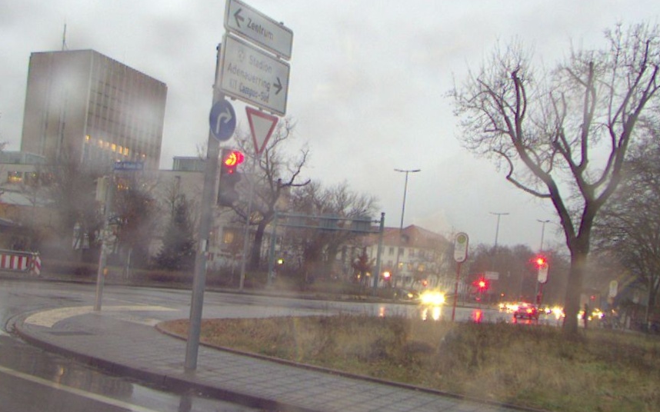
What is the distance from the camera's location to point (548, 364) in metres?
15.6

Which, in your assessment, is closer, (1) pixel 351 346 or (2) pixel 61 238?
(1) pixel 351 346

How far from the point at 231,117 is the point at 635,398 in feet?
24.1

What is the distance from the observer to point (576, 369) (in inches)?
602

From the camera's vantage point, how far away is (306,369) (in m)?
12.2

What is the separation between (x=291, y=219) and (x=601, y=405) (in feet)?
206

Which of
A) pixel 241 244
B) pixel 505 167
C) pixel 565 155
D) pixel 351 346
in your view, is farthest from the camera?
pixel 241 244

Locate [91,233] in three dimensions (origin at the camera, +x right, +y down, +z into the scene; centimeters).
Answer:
(-2201, 229, 6788)

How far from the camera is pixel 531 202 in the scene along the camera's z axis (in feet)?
83.5

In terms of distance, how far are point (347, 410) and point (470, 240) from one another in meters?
23.2

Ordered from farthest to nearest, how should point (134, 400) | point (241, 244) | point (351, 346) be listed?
point (241, 244), point (351, 346), point (134, 400)

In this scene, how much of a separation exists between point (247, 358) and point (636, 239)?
172 feet

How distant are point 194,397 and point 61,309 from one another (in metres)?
8.50

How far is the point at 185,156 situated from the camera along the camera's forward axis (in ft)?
37.1

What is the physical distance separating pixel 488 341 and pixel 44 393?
1269 centimetres

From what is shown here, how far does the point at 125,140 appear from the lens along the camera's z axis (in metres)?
11.0

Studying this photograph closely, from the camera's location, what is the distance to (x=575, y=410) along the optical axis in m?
10.8

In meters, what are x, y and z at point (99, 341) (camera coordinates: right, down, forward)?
(-3.97, 2.22, 12.52)

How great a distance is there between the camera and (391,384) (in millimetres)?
11617

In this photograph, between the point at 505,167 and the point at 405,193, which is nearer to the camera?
the point at 505,167

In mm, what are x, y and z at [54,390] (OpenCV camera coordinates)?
(-3174, 2027, 8287)

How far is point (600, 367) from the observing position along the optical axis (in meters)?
15.7

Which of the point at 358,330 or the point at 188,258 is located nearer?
the point at 358,330
